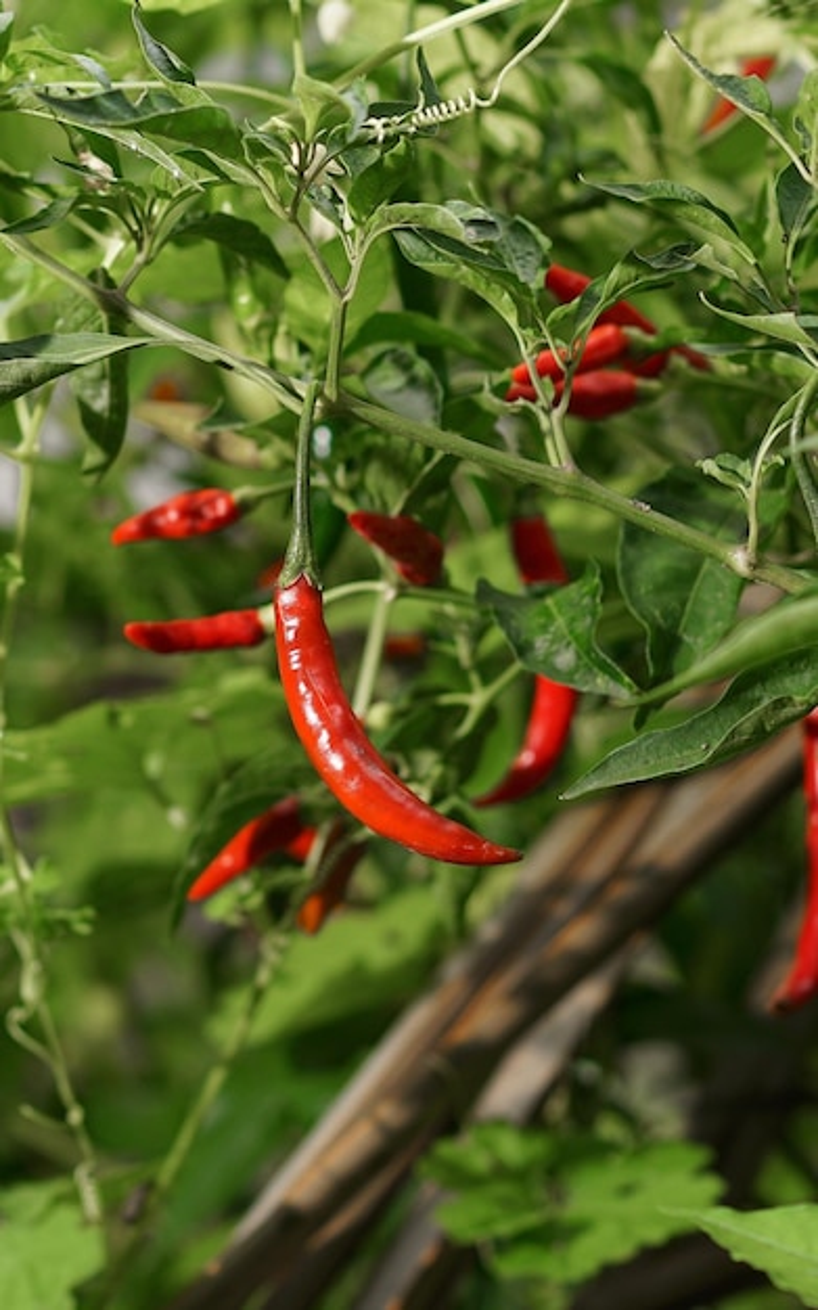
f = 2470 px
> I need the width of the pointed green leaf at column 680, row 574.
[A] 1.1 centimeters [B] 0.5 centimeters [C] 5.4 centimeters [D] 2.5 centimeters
D
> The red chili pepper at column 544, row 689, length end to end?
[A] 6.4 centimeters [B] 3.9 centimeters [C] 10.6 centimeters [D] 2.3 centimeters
A
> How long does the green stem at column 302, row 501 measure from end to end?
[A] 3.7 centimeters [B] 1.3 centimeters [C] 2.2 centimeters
A
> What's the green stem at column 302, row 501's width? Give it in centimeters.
0.3 centimeters
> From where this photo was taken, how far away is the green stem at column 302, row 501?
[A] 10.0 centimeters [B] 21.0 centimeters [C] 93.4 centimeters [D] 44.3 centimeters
D
